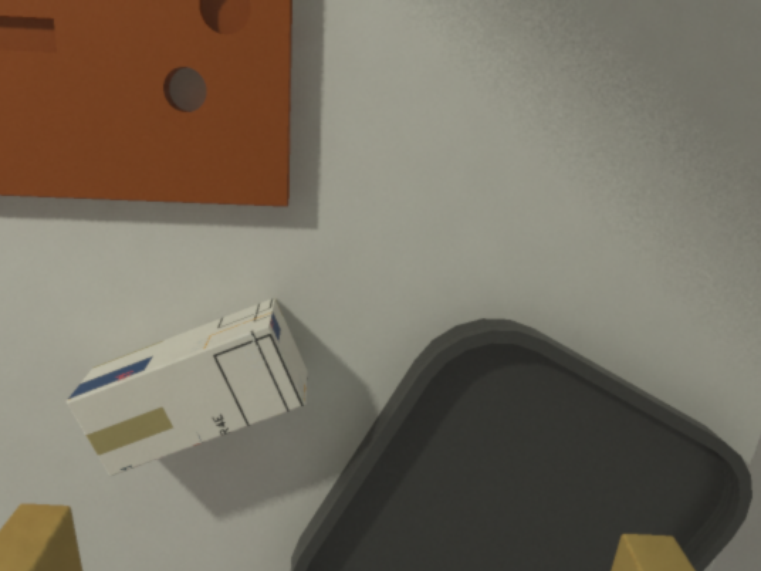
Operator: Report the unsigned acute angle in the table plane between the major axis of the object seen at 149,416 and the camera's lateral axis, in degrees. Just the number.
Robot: 20
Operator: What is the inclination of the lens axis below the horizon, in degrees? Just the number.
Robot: 74
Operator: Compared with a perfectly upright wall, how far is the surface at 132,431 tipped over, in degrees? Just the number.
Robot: 90
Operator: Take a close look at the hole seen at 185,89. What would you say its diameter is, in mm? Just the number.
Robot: 14
